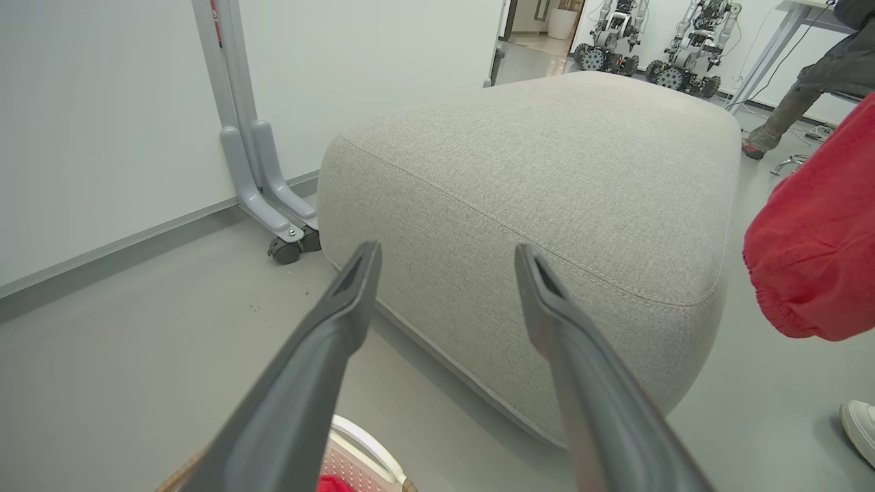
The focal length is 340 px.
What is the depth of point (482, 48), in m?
1.24
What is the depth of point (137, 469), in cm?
40.0
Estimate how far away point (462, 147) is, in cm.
43.6
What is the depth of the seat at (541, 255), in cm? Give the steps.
Real size ≈ 53.0 cm
Opposite edges: (320, 231), (724, 275)
Apparent size = √((724 − 320)² + (275 − 231)²) = 406 px
Depth = focal length × real size ÷ apparent size = 340 × 53.0 ÷ 406 = 44.4 cm
